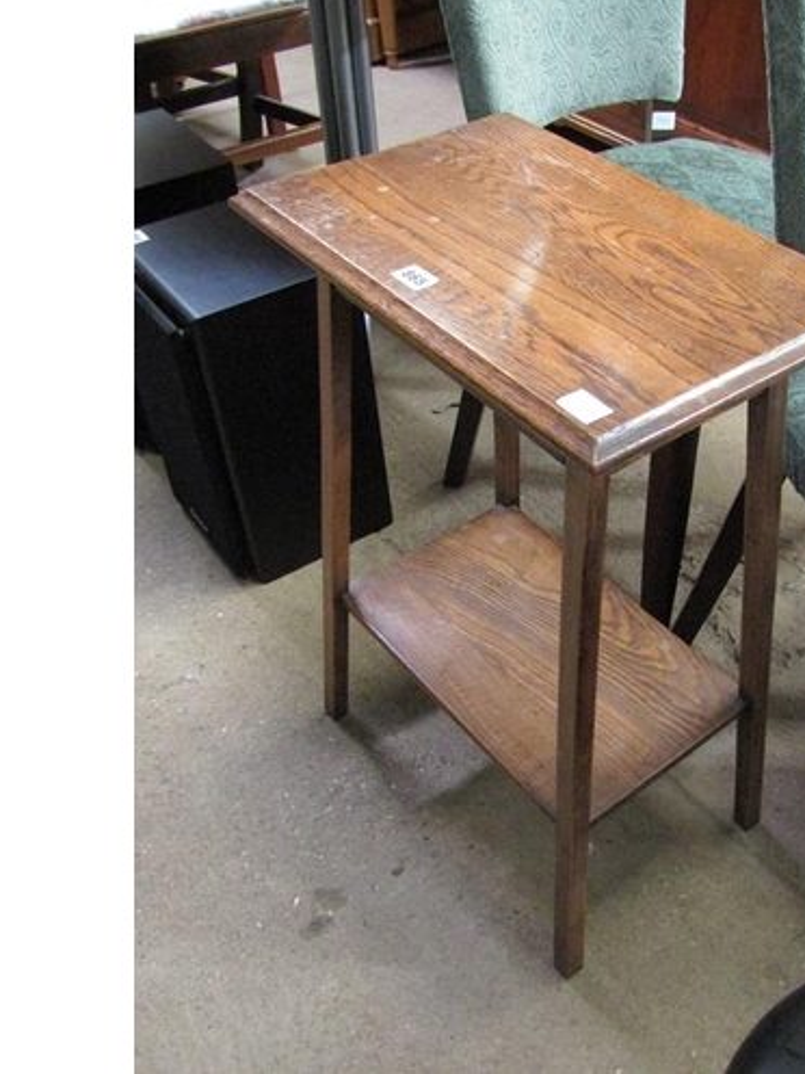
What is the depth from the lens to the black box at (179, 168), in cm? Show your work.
Edges: (154, 109), (154, 222)
True size parallel to the image plane ≈ 16.6 cm
Size in the image = 222 - 109 = 113 px
Focal length ≈ 1030 px
Distance from the camera = focal length × true size / size in the image = 1030 × 16.6 / 113 = 151.3 cm
